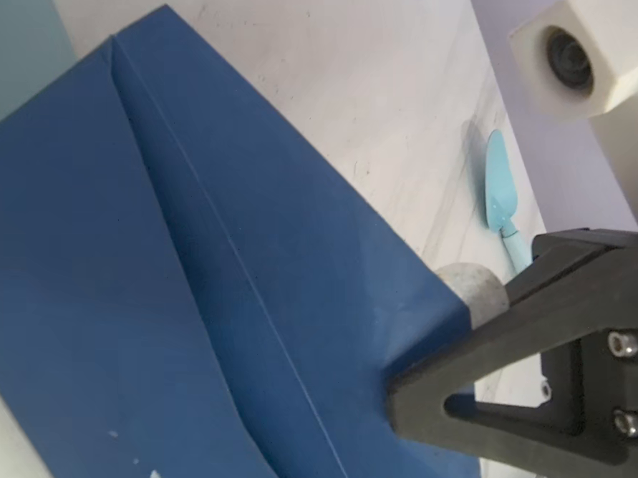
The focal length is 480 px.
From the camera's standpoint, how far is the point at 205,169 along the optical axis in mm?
129

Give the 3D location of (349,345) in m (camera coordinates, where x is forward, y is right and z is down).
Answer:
(0.142, 0.008, 0.030)

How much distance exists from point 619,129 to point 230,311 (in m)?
0.126

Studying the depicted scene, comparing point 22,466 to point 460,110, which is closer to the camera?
point 22,466

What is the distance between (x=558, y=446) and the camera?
13.9cm

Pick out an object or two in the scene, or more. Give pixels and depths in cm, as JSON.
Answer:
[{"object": "dark blue paper", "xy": [98, 304], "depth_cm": 14.7}]

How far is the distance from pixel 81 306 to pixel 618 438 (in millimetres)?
163

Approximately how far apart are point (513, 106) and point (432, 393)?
1.705 ft

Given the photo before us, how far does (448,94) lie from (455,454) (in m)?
0.389

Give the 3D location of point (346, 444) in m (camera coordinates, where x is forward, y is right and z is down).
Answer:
(0.144, 0.008, 0.059)

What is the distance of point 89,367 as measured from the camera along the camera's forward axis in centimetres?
15.6

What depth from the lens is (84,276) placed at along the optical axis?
0.475 feet

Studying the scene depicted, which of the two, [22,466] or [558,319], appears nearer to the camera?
[558,319]

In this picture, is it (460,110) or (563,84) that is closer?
(563,84)

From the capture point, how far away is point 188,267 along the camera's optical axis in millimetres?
136

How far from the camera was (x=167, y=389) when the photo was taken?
0.150 m

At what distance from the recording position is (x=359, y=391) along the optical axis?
14.4 centimetres

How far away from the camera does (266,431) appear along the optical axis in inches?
5.79
